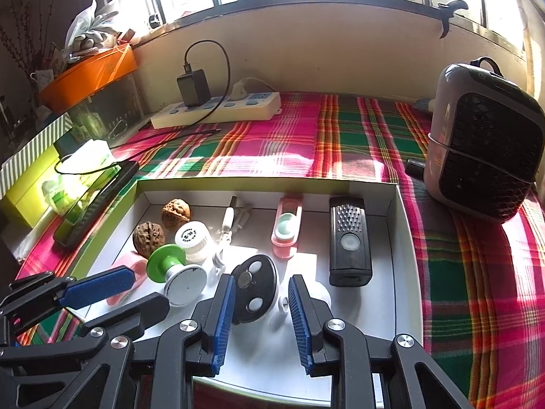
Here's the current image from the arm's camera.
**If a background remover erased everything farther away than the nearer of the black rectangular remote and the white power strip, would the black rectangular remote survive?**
yes

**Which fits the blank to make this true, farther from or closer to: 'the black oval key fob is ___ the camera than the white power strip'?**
closer to

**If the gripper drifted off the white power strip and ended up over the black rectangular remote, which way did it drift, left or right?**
right

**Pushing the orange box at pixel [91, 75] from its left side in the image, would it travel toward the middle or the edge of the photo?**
the middle

